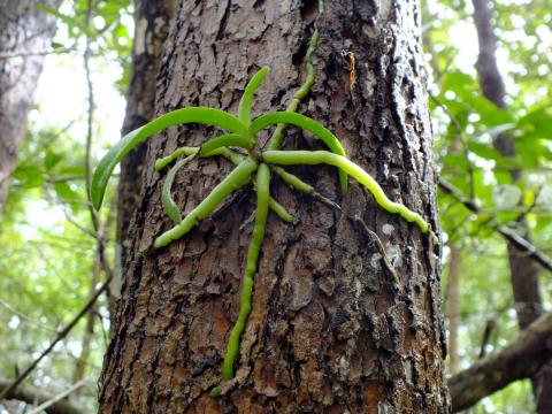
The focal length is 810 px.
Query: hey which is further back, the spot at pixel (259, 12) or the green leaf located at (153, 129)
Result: the spot at pixel (259, 12)
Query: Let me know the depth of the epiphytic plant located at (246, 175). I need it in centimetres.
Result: 40.3 centimetres
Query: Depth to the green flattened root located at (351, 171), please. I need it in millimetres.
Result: 398 millimetres
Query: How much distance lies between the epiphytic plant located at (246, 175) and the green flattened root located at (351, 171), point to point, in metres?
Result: 0.052 metres
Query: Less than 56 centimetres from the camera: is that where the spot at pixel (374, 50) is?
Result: yes
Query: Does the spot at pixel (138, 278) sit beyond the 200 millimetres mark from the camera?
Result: yes
